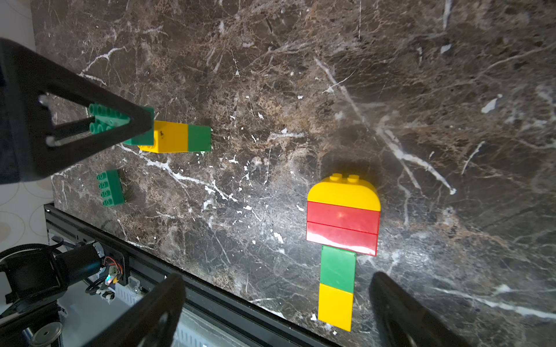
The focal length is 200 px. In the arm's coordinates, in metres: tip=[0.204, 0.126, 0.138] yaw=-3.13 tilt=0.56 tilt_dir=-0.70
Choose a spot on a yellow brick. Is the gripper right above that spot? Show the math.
Yellow brick: pixel (334, 299)
Going straight down, the gripper lands at: (323, 218)
Error right in the image ≈ 0.013 m
Error up in the image ≈ -0.074 m
Image right, in the arm's axes = (cos(yaw), sin(yaw)) = (cos(-3.13), sin(-3.13)) = (-1.000, -0.012)
Image up, in the arm's axes = (-sin(yaw), cos(yaw)) = (0.012, -1.000)
Move = error right × image right + error up × image up = 0.013 × (-1.000, -0.012) + (-0.074) × (0.012, -1.000) = (-0.014, 0.074) m
New position = tip + move = (0.204, 0.126) + (-0.014, 0.074) = (0.190, 0.200) m
Distance to move = √((-0.014)² + 0.074²) = 0.075 m
Lined up (within 0.02 m)? 0.075 ≥ 0.02, so no
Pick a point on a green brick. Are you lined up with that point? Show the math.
Green brick: pixel (336, 259)
Going straight down, the gripper lands at: (323, 218)
Error right in the image ≈ 0.014 m
Error up in the image ≈ -0.035 m
Image right, in the arm's axes = (cos(yaw), sin(yaw)) = (cos(-3.13), sin(-3.13)) = (-1.000, -0.012)
Image up, in the arm's axes = (-sin(yaw), cos(yaw)) = (0.012, -1.000)
Move = error right × image right + error up × image up = 0.014 × (-1.000, -0.012) + (-0.035) × (0.012, -1.000) = (-0.014, 0.035) m
New position = tip + move = (0.204, 0.126) + (-0.014, 0.035) = (0.190, 0.161) m
Distance to move = √((-0.014)² + 0.035²) = 0.038 m
Lined up (within 0.02 m)? 0.038 ≥ 0.02, so no
